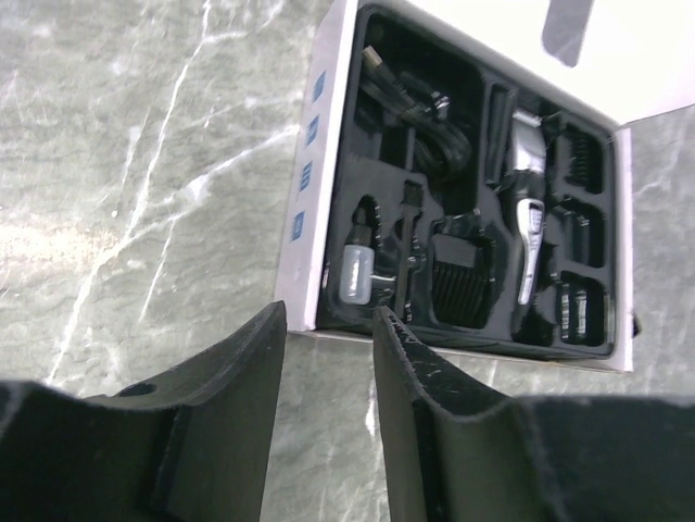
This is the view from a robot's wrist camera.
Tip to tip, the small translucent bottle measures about 2 inches.
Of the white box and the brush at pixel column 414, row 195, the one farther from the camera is the white box.
